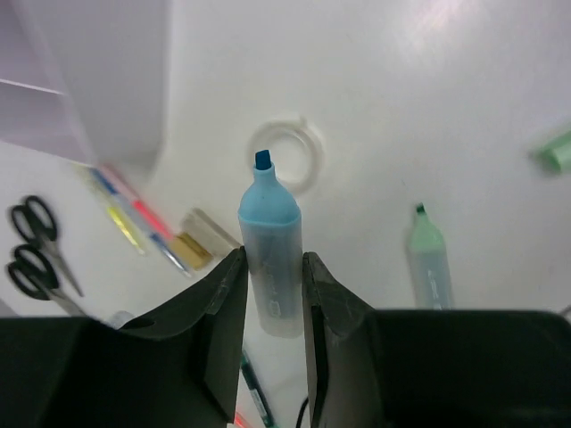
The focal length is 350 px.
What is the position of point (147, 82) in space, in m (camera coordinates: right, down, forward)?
(-0.101, -0.098, 0.248)

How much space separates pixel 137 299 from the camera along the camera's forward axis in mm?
348

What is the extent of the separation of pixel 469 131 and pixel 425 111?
0.098 ft

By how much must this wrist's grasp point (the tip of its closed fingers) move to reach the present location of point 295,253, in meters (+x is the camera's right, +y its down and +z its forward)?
(0.009, -0.002, -0.012)

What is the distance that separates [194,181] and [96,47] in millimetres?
116

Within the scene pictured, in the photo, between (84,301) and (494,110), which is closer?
(494,110)

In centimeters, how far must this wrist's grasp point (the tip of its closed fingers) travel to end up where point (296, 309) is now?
2.7

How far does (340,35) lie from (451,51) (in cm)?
6.8

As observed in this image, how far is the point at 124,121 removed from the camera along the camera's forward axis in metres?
0.237

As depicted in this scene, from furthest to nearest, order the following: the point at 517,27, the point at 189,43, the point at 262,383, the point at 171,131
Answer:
the point at 262,383, the point at 171,131, the point at 189,43, the point at 517,27

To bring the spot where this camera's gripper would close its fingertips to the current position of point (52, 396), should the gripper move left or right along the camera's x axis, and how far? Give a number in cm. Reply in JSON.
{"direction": "left", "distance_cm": 1.6}

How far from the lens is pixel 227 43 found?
0.245m

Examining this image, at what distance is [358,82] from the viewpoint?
0.743 ft

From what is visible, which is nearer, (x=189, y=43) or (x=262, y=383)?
(x=189, y=43)

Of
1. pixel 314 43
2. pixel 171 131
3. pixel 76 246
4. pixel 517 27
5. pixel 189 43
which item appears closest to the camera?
pixel 517 27

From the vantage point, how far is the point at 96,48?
0.658ft

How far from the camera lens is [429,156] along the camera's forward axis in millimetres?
226

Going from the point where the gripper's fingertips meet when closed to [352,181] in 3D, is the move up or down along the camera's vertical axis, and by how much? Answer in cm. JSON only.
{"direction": "up", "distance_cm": 4.2}

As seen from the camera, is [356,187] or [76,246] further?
[76,246]

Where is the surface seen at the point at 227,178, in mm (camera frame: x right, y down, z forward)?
(-48, -31, 277)

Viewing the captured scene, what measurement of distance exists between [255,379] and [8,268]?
30.4cm

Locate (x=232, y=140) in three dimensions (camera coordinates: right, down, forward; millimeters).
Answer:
(-42, -59, 266)

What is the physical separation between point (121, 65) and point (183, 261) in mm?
166

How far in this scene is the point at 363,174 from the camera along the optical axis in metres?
0.242

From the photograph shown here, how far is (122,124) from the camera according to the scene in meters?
0.236

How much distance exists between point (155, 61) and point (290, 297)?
20.4 centimetres

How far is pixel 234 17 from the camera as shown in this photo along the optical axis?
239 mm
